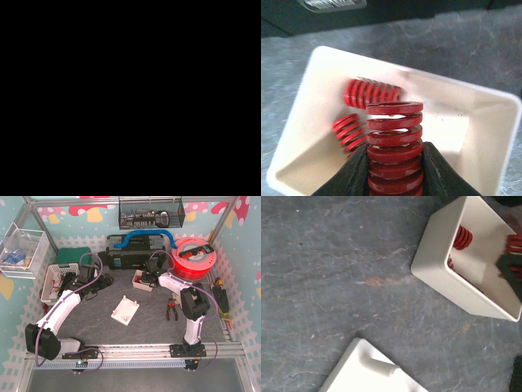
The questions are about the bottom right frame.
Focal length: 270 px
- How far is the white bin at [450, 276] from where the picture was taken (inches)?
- 12.0 inches
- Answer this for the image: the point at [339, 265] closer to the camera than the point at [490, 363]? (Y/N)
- Y
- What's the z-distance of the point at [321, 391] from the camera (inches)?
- 10.6 inches
